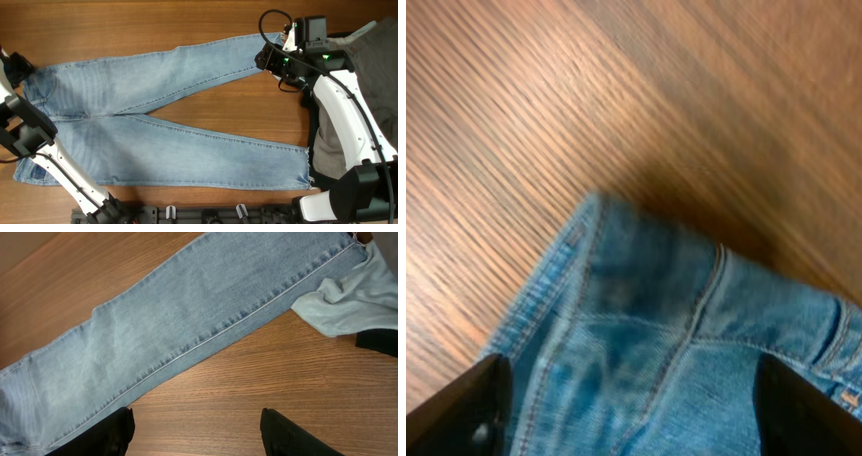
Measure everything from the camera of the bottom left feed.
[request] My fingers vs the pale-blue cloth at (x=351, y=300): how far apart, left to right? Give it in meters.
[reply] Approximately 0.161 meters to the right.
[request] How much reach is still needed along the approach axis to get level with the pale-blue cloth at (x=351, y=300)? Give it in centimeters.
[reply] 13.8 centimeters ahead.
